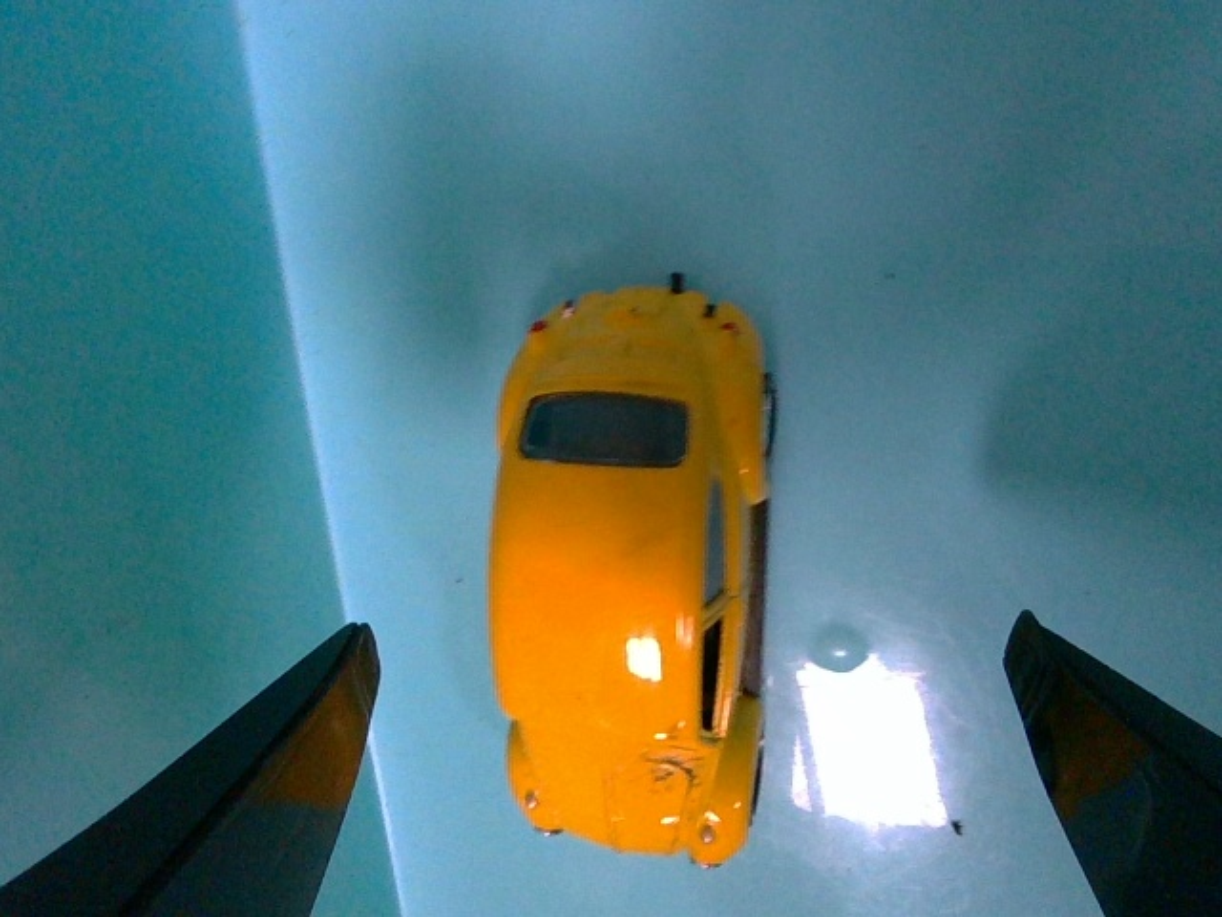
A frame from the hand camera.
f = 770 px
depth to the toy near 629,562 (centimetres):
10.3
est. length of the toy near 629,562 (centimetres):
9.3
